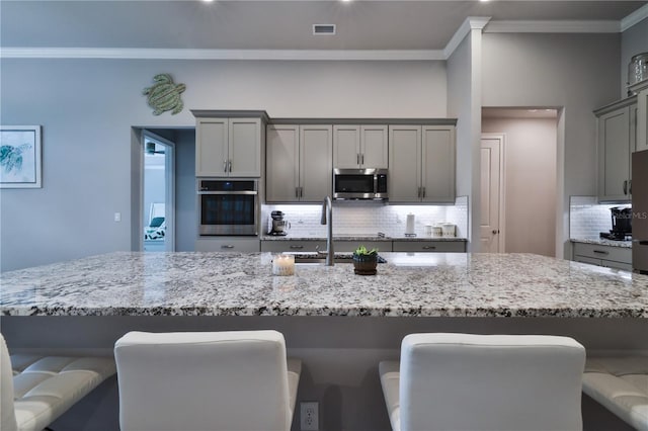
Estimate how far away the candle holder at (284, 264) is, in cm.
147.8
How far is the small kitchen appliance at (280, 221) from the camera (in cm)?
417.2
